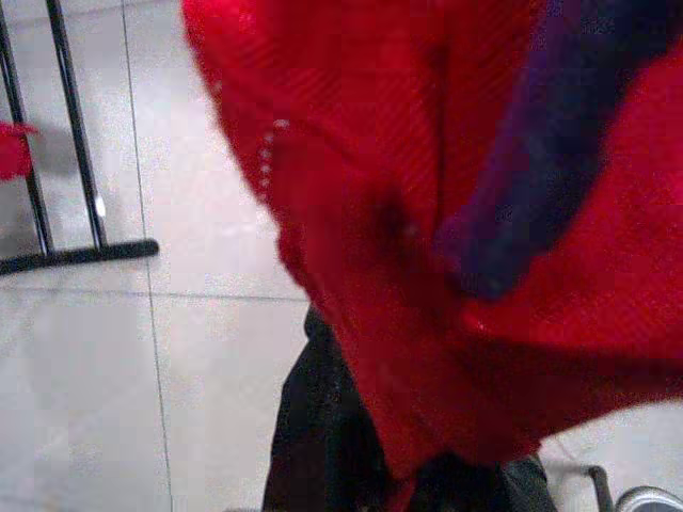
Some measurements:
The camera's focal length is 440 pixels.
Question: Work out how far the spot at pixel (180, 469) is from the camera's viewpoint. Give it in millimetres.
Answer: Depth: 900 millimetres.

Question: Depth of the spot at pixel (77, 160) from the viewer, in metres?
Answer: About 0.784 metres from the camera.

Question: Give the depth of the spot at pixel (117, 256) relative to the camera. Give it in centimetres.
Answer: It's roughly 82.3 centimetres from the lens.

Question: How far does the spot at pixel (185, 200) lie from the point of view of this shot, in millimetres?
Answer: I'd say 775 millimetres.

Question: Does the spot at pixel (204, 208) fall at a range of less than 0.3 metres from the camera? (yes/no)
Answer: No.

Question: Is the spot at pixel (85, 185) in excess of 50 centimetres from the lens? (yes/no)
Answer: Yes.

